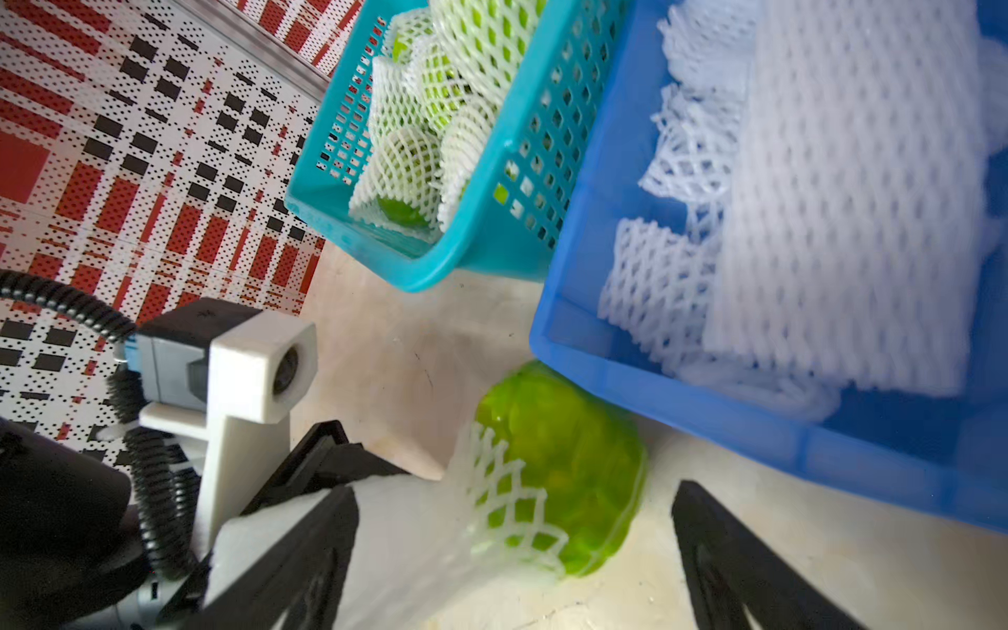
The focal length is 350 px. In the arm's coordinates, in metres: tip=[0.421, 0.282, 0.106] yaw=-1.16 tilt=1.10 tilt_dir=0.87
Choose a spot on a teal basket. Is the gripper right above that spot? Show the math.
Teal basket: at (502, 234)
Spot straight below the gripper: (599, 508)
Error right in the picture ≈ -0.017 m
Error up in the picture ≈ 0.102 m
Picture right, in the arm's axes = (cos(yaw), sin(yaw)) = (cos(-1.16), sin(-1.16)) = (0.399, -0.917)
Picture up, in the arm's axes = (-sin(yaw), cos(yaw)) = (0.917, 0.399)
Move = error right × picture right + error up × picture up = -0.017 × (0.399, -0.917) + 0.102 × (0.917, 0.399) = (0.087, 0.056) m
New position = tip + move = (0.421, 0.282) + (0.087, 0.056) = (0.508, 0.338) m
Length of the move = √(0.087² + 0.056²) = 0.103 m
Lined up (within 0.02 m)? 0.103 ≥ 0.02, so no
